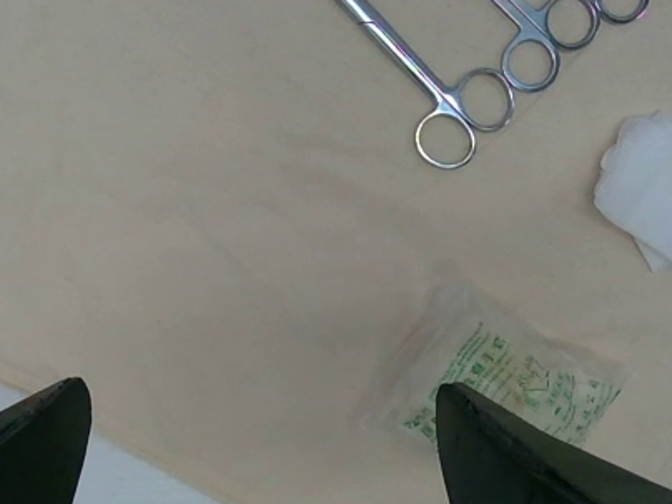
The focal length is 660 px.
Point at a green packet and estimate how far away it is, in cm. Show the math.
Location: (473, 343)
Endpoints: (401, 345), (581, 442)
Apparent size = sqrt((581 - 401)^2 + (442 - 345)^2) = 204 px
Real size ≈ 10.1 cm
Depth = focal length * real size / apparent size = 660 * 10.1 / 204 = 32.7 cm
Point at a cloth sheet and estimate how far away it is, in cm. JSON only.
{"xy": [95, 145], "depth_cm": 32.9}
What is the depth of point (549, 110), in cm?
32.0
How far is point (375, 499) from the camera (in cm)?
35.4
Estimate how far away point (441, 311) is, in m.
0.33
